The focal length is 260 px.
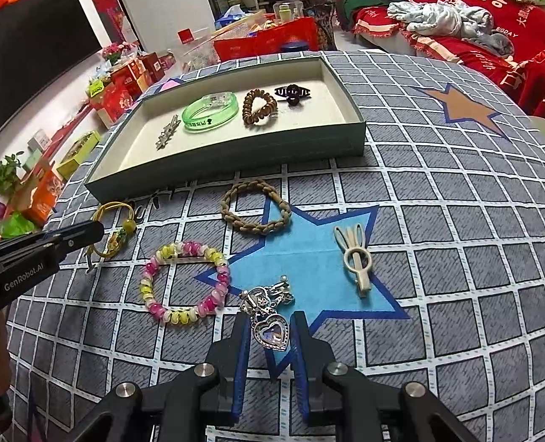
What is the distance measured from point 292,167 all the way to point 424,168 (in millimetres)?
121

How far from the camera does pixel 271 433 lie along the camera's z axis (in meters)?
0.104

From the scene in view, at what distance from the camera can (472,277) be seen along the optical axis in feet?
0.446

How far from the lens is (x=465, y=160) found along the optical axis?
0.665 feet

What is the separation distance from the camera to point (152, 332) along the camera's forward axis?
6.03 inches

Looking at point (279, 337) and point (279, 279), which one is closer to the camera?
point (279, 337)

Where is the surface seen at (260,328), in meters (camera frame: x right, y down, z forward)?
(-0.006, 0.054, 0.123)

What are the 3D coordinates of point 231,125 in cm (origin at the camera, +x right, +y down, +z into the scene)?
(-4.6, -11.2, 28.6)

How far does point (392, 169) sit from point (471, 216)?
79mm

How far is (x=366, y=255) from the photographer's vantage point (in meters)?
0.157

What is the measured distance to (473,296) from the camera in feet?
0.421

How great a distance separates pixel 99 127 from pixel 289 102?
2.276 meters

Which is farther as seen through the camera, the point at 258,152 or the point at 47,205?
the point at 47,205

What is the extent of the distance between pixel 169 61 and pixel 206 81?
129.67 inches

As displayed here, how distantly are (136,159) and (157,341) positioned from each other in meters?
0.240

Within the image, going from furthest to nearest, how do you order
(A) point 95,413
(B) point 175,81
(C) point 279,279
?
(B) point 175,81 > (C) point 279,279 > (A) point 95,413

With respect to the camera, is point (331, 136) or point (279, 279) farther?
point (331, 136)

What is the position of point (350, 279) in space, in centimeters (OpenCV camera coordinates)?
(4.9, 3.5, 15.4)

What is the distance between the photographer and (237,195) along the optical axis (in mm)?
216

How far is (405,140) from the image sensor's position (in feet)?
0.752

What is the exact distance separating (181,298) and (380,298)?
132 mm

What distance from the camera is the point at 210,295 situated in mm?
156

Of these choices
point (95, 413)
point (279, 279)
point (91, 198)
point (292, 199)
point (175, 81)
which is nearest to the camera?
point (95, 413)
